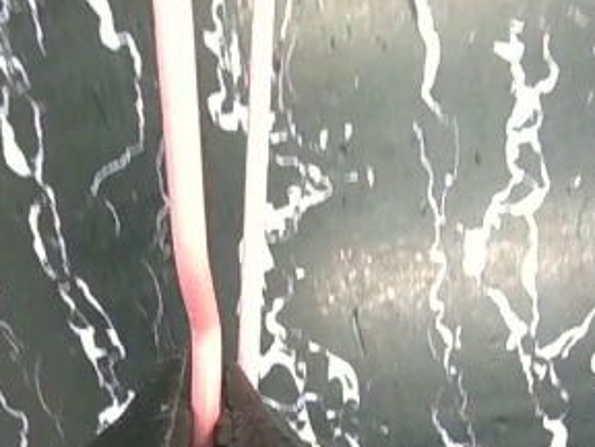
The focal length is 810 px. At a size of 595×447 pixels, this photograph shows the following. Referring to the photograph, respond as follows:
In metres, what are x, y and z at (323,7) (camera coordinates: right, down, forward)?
(0.011, -0.097, 0.376)

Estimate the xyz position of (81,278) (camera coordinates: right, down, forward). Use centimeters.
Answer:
(-10.5, 2.7, 38.6)

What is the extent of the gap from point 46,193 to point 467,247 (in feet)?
0.669

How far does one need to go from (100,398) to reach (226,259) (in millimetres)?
96

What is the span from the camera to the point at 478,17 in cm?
38.4

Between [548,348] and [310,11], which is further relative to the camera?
[548,348]

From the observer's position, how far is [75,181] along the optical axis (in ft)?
1.241

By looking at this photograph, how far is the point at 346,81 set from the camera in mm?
383

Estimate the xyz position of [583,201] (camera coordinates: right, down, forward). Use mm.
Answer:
(136, -10, 403)

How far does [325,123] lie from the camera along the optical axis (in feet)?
1.263

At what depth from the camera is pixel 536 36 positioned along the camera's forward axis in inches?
15.26

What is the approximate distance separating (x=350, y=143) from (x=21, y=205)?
0.159 metres

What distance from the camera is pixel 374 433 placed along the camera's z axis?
0.414 meters

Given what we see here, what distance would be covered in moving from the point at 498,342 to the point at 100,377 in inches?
7.85

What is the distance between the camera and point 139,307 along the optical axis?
0.391 metres

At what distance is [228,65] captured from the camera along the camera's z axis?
0.376 m

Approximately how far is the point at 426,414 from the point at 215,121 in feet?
0.594

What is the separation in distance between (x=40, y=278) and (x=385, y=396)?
0.595ft

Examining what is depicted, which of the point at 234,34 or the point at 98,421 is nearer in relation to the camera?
the point at 234,34

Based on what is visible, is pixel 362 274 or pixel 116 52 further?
pixel 362 274

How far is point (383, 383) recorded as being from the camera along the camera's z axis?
410mm
